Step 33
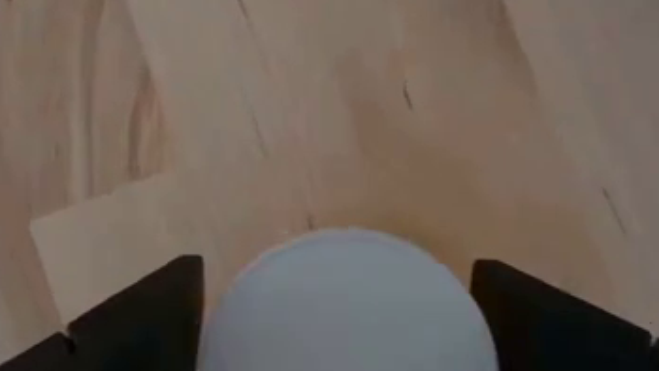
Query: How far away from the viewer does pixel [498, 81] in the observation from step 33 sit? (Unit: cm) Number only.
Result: 15.9
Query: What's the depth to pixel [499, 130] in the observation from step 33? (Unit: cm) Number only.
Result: 15.9
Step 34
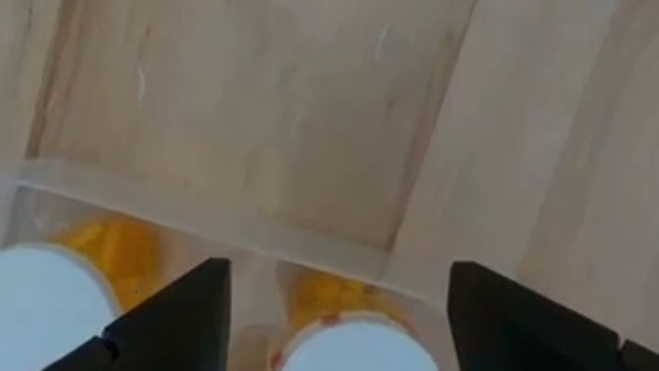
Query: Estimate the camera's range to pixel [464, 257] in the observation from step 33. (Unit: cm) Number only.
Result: 15.8
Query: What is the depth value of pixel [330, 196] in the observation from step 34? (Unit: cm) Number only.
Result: 22.2
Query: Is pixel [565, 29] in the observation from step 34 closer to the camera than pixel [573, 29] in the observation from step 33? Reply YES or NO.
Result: NO
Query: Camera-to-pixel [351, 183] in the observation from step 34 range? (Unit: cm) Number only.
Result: 22.1
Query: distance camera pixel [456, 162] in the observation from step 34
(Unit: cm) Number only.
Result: 22.2
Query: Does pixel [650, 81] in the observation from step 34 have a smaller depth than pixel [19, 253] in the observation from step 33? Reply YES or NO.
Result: NO
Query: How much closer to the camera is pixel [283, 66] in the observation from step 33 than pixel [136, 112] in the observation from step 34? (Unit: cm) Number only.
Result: 5.2
